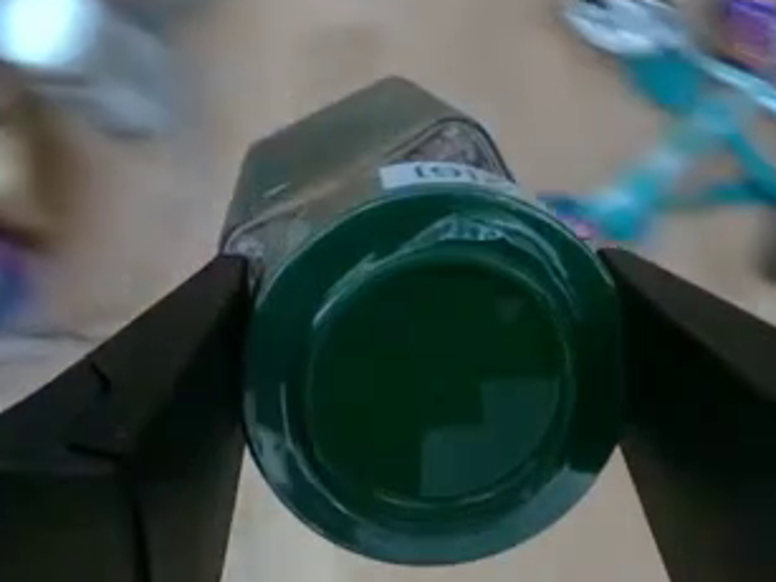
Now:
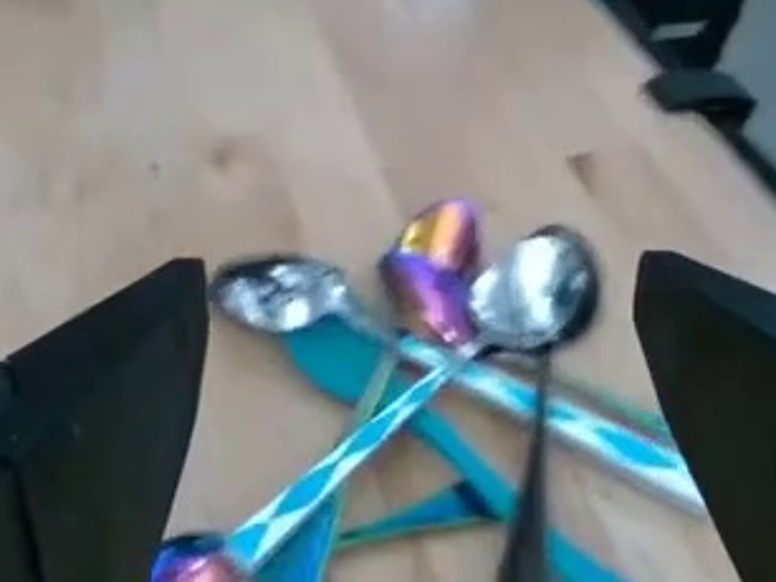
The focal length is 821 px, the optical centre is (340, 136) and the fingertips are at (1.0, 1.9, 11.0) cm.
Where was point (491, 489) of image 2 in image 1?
[775, 184]
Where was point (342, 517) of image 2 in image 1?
[660, 192]
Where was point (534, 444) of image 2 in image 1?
out of view
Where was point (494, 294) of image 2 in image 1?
out of view
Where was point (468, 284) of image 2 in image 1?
out of view
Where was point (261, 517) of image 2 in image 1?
[604, 189]
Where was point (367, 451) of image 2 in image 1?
[686, 150]
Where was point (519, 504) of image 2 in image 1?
out of view
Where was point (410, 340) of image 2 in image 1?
[728, 67]
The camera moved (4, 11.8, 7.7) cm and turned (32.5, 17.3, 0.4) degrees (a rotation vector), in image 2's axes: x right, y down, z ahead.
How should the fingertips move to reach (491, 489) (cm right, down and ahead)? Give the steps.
Same point in image 1: (775, 184)
Lens distortion: small
Corrected for the turn = (775, 184) rotated by (-32.5, -17.3, -0.4) degrees = (547, 689)
Parallax in y = 689 − 489 = 200 px
Pixels from centre = 689 − 136 = 553 px
Depth = (focal length × move down − pixels from centre × move ahead) ÷ parallax = (821 × 11.8 − 553 × 7.7) ÷ 200 = (9687.8 − 4258.1) ÷ 200 = 5429.7 ÷ 200 = 27.1 cm
Right of the camera = (x − centre x) × depth ÷ focal length = (491 − 340) × 27.1 ÷ 821 = 5.0 cm
Down from the camera = (y − centre y) × depth ÷ focal length = (489 − 136) × 27.1 ÷ 821 = 11.7 cm
Offset = (right, down, depth) − fingertips = (5.0, 11.7, 27.1) − (1.0, 1.9, 11.0) = (4.0, 9.8, 16.1) cm
Between the fingers? no
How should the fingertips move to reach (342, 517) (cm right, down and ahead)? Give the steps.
Same point in image 1: (660, 192)
Lens distortion: small
Corrected for the turn = (660, 192) rotated by (-32.5, -17.3, -0.4) degrees = (433, 715)
Parallax in y = 715 − 517 = 198 px
Pixels from centre = 715 − 136 = 579 px
Depth = (focal length × move down − pixels from centre × move ahead) ÷ parallax = (821 × 11.8 − 579 × 7.7) ÷ 198 = (9687.8 − 4458.3) ÷ 198 = 5229.5 ÷ 198 = 26.4 cm
Right of the camera = (x − centre x) × depth ÷ focal length = (342 − 340) × 26.4 ÷ 821 = 0.1 cm
Down from the camera = (y − centre y) × depth ÷ focal length = (517 − 136) × 26.4 ÷ 821 = 12.3 cm
Offset = (right, down, depth) − fingertips = (0.1, 12.3, 26.4) − (1.0, 1.9, 11.0) = (-0.9, 10.4, 15.4) cm
Between the fingers? no
